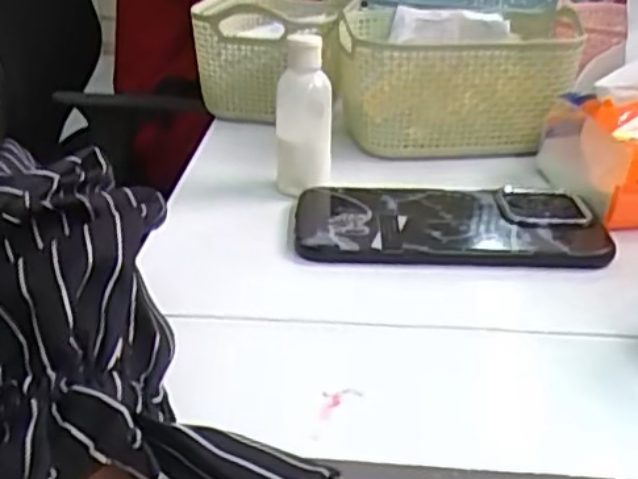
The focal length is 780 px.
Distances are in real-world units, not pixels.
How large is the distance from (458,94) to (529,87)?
5.0 centimetres

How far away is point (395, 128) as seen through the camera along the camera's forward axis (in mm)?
526

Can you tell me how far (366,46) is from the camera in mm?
508

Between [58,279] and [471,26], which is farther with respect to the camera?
[471,26]

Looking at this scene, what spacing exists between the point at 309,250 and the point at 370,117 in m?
0.154

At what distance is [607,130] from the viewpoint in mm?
454

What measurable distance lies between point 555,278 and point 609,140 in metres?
0.095

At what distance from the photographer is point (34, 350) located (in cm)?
23.2

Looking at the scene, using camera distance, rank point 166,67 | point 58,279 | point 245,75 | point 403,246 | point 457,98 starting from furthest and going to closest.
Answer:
point 166,67 → point 245,75 → point 457,98 → point 403,246 → point 58,279

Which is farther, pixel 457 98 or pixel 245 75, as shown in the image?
pixel 245 75

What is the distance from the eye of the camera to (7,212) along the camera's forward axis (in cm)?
28.0

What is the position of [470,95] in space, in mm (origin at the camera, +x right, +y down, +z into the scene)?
(99, -95, 514)

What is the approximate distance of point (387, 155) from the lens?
1.770 ft

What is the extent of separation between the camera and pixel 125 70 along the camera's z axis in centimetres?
125.2

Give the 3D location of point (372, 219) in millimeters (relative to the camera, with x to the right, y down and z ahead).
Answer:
(30, -11, 429)

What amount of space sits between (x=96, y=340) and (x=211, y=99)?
39.3 centimetres

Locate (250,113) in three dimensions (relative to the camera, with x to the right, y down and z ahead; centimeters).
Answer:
(-5.2, -9.6, 59.5)

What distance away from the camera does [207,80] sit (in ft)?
1.965

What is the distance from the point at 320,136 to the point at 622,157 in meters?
0.170

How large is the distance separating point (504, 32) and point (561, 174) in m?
0.162

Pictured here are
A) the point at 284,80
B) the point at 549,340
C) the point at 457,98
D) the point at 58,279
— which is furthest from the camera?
the point at 457,98

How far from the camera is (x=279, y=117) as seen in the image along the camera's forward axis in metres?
0.479

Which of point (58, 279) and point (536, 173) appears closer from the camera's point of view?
point (58, 279)
